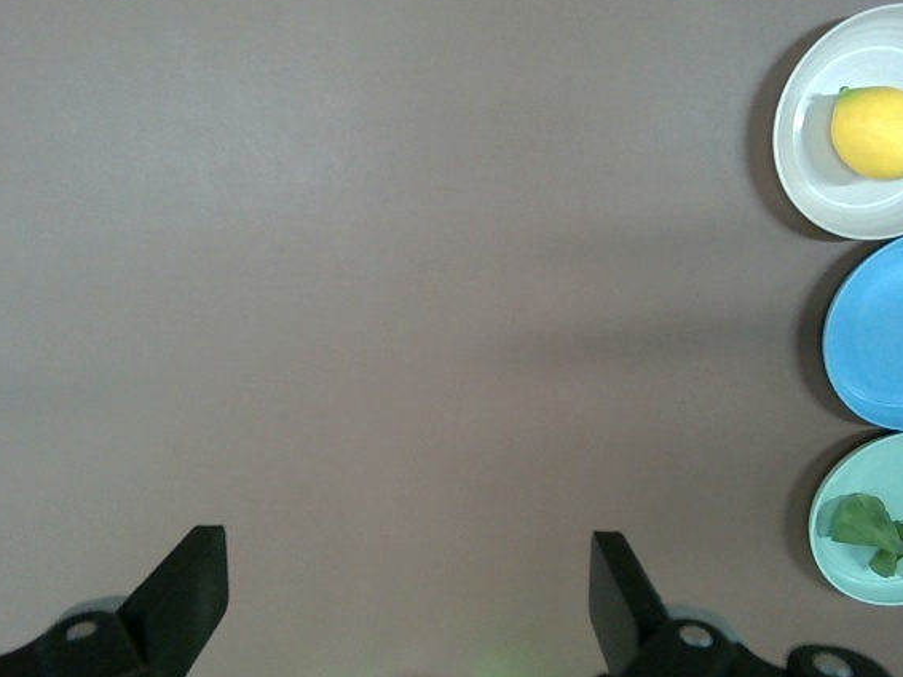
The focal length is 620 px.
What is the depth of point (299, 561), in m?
0.66
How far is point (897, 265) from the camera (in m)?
0.59
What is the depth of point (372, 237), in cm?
57.9
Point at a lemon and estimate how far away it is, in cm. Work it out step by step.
Pixel: (881, 128)
Endpoints: (882, 87), (882, 179)
Apparent span = 179 - 87 = 92 px
Physical span ≈ 7.6 cm
Distance = focal length · physical span / apparent span = 620 · 7.6 / 92 = 51.2 cm
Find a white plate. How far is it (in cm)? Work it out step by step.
Pixel: (895, 45)
Endpoints: (863, 13), (863, 238)
Apparent span = 238 - 13 = 225 px
Physical span ≈ 19.3 cm
Distance = focal length · physical span / apparent span = 620 · 19.3 / 225 = 53.2 cm
